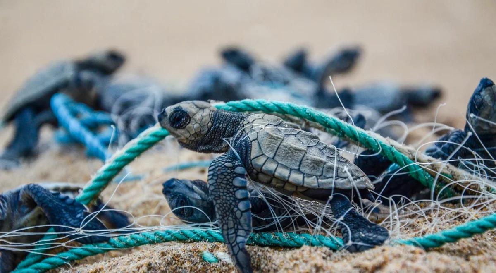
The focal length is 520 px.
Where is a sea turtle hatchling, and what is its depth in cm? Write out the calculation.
Location: (203, 206)
Endpoints: (161, 191), (330, 221)
Span in the image = √((330 − 161)² + (221 − 191)²) = 172 px
Real span ≈ 5.8 cm
Depth = focal length × real span / span in the image = 520 × 5.8 / 172 = 17.5 cm
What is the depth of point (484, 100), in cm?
17.4
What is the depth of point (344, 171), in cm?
15.3
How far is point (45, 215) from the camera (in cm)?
18.6
